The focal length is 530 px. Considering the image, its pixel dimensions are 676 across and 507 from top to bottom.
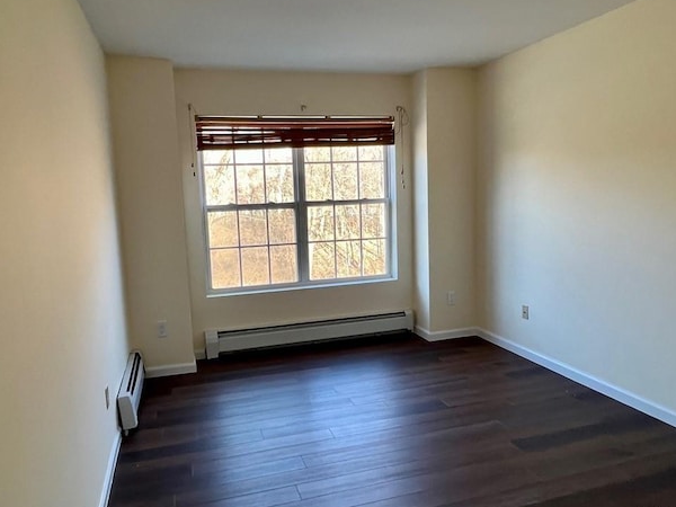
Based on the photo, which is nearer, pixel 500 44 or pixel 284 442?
pixel 284 442

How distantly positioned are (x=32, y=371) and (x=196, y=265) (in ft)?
9.14

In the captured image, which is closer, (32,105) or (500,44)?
(32,105)

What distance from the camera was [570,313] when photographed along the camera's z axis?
11.7 feet

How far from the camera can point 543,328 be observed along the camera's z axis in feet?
12.6

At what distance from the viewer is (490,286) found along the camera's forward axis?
4.47 m

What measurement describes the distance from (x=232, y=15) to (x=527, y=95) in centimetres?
217

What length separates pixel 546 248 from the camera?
3754 millimetres

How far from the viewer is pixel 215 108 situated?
4.13 m

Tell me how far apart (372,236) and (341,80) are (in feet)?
4.46

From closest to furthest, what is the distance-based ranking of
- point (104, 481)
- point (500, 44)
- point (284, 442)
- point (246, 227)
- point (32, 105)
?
point (32, 105)
point (104, 481)
point (284, 442)
point (500, 44)
point (246, 227)

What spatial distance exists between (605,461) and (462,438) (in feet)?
2.23

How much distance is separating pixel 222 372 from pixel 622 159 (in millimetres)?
3045

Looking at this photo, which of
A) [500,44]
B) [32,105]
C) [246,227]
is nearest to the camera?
[32,105]

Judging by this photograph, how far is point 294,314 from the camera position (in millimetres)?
4527

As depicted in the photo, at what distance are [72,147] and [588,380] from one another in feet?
10.7

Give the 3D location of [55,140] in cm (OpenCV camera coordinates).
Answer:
(-104, -42, 194)

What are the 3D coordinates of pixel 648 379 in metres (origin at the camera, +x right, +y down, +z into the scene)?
(1.77, 0.72, 3.02)

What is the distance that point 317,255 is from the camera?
4.61 meters

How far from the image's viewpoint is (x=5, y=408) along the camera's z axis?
48.6 inches

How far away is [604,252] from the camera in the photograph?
3.24 m

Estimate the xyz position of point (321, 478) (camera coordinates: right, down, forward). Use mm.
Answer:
(-77, 1051, 2475)

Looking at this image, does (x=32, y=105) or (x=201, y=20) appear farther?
(x=201, y=20)
